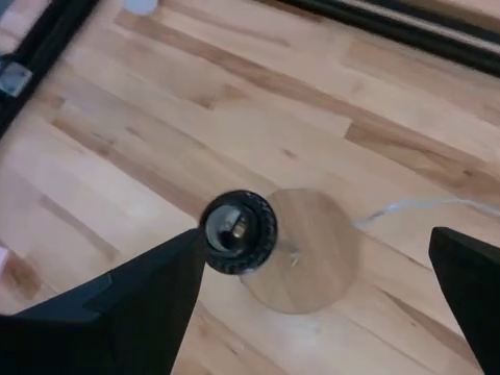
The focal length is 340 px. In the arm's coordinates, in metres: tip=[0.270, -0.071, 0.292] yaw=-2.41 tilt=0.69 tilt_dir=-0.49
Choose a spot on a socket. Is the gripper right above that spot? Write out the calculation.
Socket: at (239, 231)
Spot straight below the gripper: (377, 273)
Gap right in the image ≈ -0.073 m
Gap up in the image ≈ 0.019 m
Image right, in the arm's axes = (cos(yaw), sin(yaw)) = (cos(-2.41), sin(-2.41)) = (-0.744, -0.668)
Image up, in the arm's axes = (-sin(yaw), cos(yaw)) = (0.668, -0.744)
Move = gap right × image right + gap up × image up = -0.073 × (-0.744, -0.668) + 0.019 × (0.668, -0.744) = (0.067, 0.035) m
New position = tip + move = (0.270, -0.071) + (0.067, 0.035) = (0.337, -0.036) m
Distance to move = √(0.067² + 0.035²) = 0.076 m
Lined up (within 0.02 m)? 0.076 ≥ 0.02, so no
